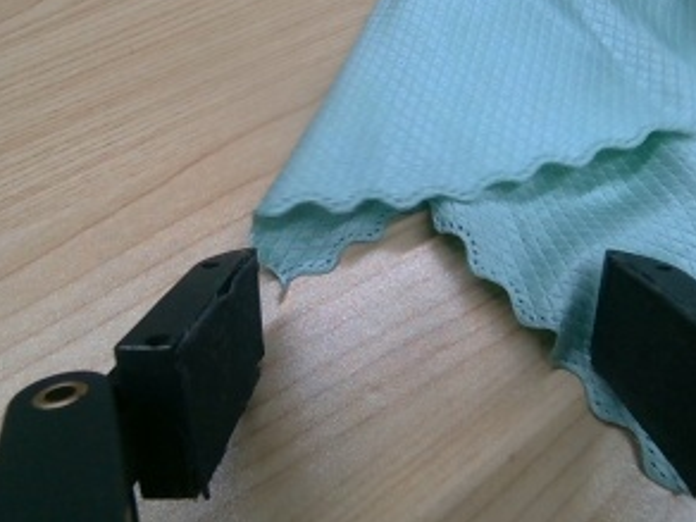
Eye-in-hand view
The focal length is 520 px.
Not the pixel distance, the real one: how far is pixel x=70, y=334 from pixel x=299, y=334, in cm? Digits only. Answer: 4.8
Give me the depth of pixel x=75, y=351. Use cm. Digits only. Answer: 10.9
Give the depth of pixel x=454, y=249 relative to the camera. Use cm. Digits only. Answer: 10.9
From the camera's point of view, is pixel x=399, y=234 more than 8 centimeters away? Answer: Yep
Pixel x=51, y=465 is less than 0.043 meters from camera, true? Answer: Nope
